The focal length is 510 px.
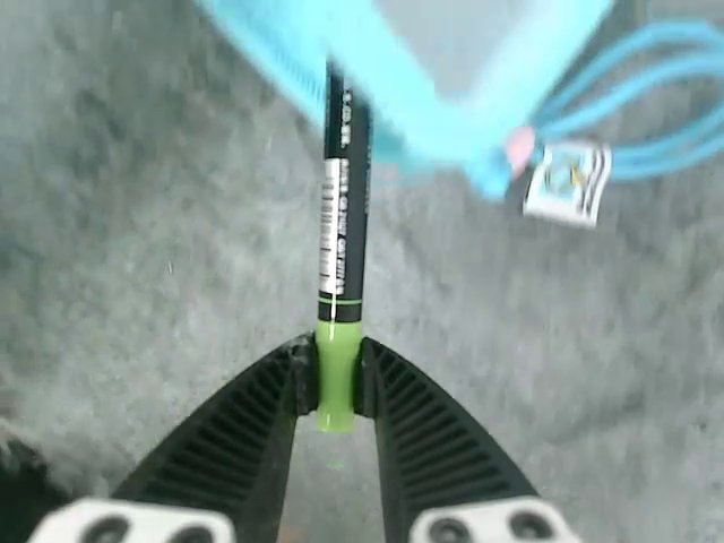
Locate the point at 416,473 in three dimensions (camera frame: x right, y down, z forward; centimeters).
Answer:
(0.7, 3.5, 8.9)

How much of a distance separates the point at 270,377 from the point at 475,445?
46mm

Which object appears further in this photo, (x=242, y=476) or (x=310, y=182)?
(x=310, y=182)

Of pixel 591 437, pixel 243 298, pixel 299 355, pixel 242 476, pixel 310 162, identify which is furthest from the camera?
pixel 591 437

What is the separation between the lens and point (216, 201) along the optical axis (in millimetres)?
196

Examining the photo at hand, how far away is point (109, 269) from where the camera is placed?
0.207m

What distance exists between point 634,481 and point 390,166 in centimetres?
19.6

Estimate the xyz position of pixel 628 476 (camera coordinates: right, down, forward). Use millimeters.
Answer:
(124, 100, 250)

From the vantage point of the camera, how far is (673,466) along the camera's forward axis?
24.8 centimetres

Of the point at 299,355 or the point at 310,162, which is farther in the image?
the point at 310,162

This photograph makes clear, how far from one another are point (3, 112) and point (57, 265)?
0.060 m

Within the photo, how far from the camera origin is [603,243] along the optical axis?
0.677ft

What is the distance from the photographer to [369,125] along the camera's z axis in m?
0.115

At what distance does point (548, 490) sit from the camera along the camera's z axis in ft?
0.826

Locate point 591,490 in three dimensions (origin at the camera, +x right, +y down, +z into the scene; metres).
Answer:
(0.107, 0.108, 0.253)

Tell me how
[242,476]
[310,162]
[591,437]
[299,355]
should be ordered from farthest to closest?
1. [591,437]
2. [310,162]
3. [299,355]
4. [242,476]

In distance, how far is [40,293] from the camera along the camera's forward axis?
0.210 m

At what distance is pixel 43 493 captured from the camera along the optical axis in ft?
0.798

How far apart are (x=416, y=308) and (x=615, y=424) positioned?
0.112 meters

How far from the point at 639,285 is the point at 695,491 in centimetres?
12.3

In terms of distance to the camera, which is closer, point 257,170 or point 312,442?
point 257,170

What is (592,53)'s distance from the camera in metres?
0.181

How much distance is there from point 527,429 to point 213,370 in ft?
0.478
